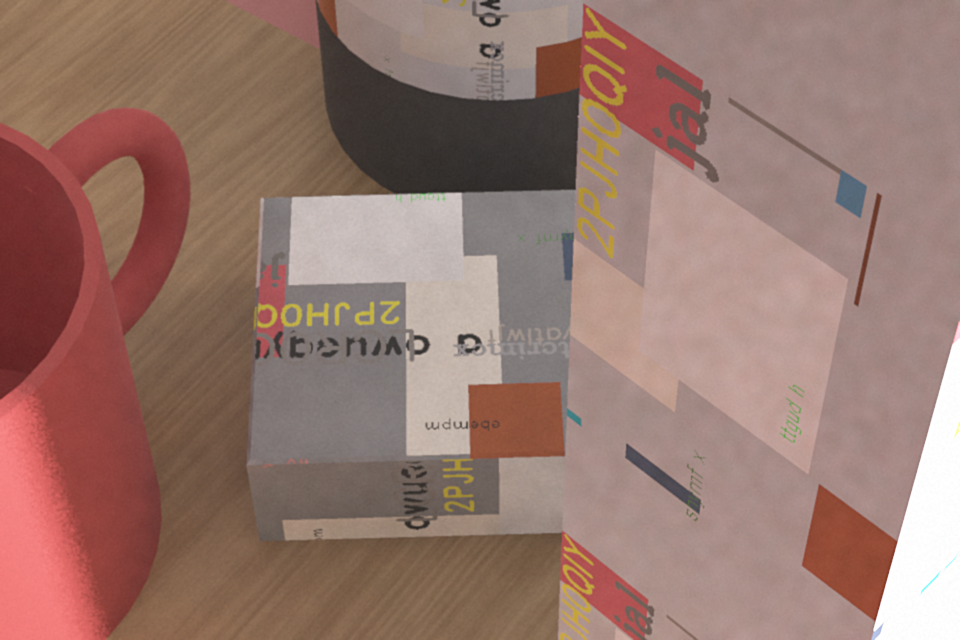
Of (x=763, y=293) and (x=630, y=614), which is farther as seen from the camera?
(x=630, y=614)

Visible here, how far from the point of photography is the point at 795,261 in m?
0.222

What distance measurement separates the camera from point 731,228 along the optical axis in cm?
22.7

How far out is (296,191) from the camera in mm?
495

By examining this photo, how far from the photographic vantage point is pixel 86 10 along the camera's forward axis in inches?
21.09

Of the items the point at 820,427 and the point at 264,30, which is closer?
the point at 820,427

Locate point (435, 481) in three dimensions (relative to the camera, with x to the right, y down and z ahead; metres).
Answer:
(-0.009, 0.033, 0.417)

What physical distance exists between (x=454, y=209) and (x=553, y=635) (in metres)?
0.097

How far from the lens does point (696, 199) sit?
229 mm

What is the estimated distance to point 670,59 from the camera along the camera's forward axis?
0.713 ft

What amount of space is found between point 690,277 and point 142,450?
0.655 feet

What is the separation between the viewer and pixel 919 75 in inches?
7.51

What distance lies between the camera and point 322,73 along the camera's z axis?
1.650 feet

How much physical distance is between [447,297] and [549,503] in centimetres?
4.9

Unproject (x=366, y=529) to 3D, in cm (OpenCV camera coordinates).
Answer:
(-2.4, 4.4, 43.0)

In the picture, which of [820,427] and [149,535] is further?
[149,535]

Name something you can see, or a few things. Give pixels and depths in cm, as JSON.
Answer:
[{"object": "mug", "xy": [85, 384], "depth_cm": 37.0}]

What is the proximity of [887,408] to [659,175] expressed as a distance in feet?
0.119
